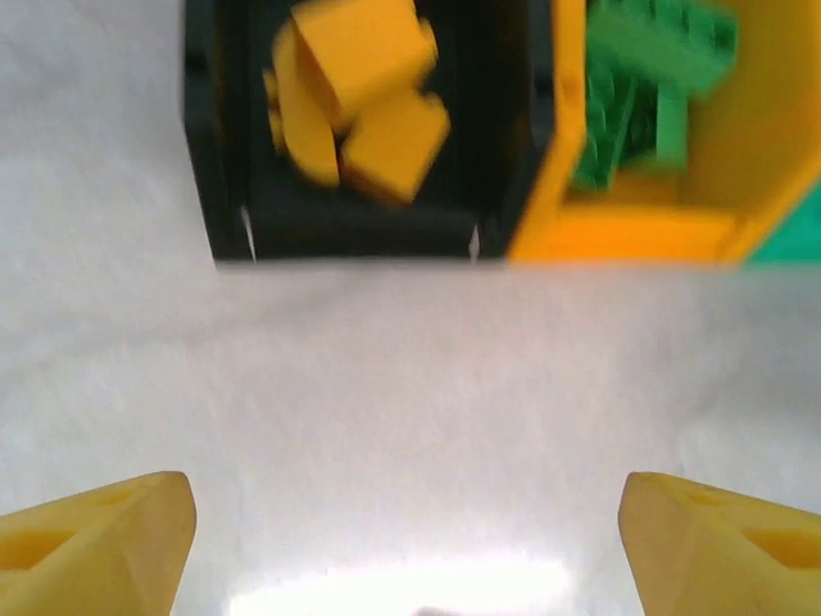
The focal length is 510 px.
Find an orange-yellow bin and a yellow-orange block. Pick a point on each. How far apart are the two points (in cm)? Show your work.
Orange-yellow bin: at (753, 166), depth ≈ 22.5 cm
Yellow-orange block: at (398, 137), depth ≈ 20.7 cm
Difference across the image ≈ 16.1 cm
Depth difference = 22.5 - 20.7 = 1.8 cm
Total distance = √(difference across the image² + depth difference²) = √(16.1² + 1.8²) = 16.2 cm
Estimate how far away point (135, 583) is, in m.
0.074
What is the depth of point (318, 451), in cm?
23.4
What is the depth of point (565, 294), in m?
0.259
